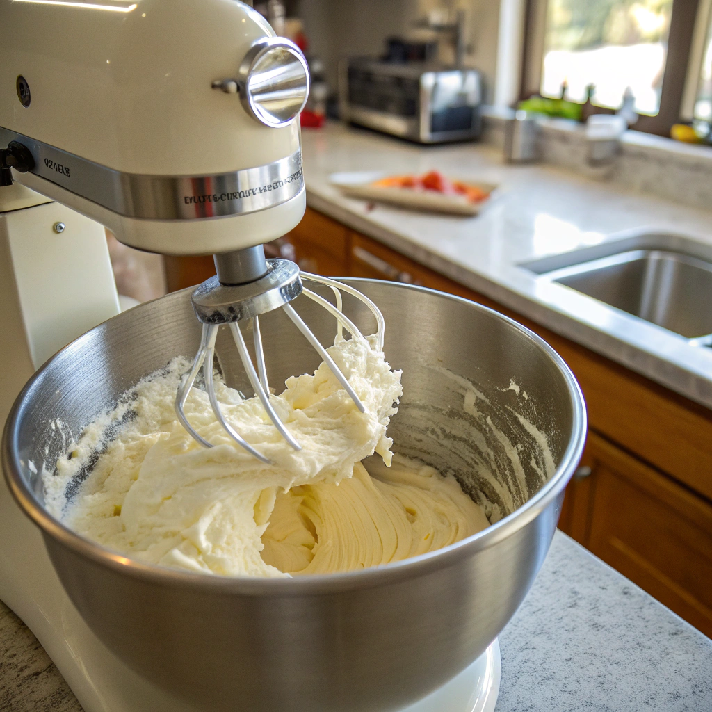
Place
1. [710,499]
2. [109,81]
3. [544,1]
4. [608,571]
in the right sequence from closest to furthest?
[109,81]
[608,571]
[710,499]
[544,1]

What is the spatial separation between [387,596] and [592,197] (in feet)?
5.06

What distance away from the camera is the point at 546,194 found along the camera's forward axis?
170 centimetres

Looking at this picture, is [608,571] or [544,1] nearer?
[608,571]

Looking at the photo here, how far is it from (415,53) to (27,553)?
2.12 meters

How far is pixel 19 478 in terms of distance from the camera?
1.31 feet

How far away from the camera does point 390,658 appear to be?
0.37 metres

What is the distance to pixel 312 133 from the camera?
2.41 metres

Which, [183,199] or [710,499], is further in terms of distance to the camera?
[710,499]

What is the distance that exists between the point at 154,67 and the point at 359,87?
82.9 inches

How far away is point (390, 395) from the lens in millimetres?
572

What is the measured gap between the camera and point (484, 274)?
1237 millimetres

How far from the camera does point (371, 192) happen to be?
5.33 ft

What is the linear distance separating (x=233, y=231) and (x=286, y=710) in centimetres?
27

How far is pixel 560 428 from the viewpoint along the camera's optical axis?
494 millimetres

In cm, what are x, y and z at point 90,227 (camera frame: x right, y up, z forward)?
(-24, 12, 62)

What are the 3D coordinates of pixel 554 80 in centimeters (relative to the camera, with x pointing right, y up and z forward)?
(60, 83, 209)

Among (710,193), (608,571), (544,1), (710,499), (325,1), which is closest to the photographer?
(608,571)

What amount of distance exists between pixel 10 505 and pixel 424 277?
955 mm

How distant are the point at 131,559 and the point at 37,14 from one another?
33 cm

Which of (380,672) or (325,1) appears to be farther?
(325,1)

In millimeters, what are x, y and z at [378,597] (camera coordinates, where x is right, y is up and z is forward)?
(11, -116, 333)

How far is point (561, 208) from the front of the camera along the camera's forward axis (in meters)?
1.59
